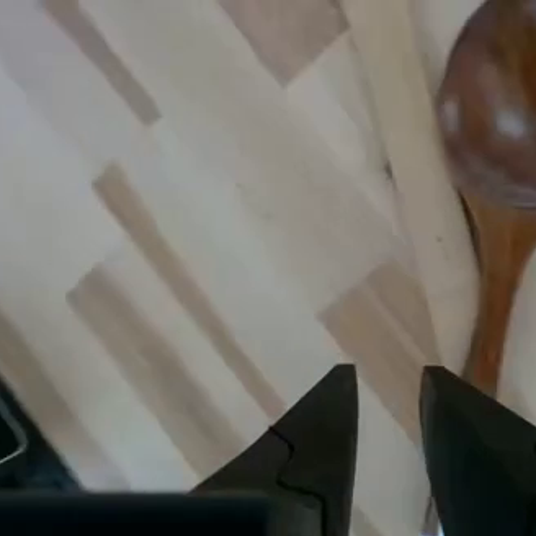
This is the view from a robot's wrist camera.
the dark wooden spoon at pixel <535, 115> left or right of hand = Right
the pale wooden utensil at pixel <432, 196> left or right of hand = Right
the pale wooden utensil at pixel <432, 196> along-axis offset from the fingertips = 9.5 centimeters
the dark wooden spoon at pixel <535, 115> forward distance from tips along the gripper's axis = 6.5 centimeters
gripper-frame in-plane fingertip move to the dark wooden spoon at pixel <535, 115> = 4.5 centimeters right; 5.1 centimeters up
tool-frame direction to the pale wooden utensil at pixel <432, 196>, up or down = Up
